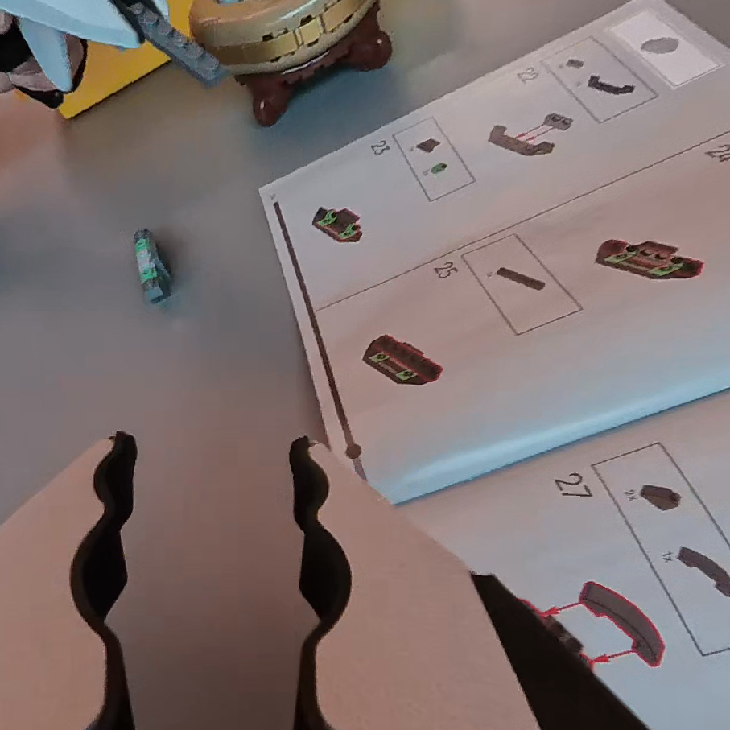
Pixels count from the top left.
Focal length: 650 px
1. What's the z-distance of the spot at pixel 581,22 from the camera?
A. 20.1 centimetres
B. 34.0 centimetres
B
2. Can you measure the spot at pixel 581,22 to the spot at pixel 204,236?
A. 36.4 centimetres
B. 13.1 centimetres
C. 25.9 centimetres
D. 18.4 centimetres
D
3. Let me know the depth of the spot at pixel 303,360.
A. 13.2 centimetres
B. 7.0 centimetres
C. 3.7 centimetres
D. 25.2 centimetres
D
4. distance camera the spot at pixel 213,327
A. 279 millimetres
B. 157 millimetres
A
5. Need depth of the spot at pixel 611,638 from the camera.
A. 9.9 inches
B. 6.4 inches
B
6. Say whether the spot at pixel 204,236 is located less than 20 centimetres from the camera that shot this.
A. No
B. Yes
A
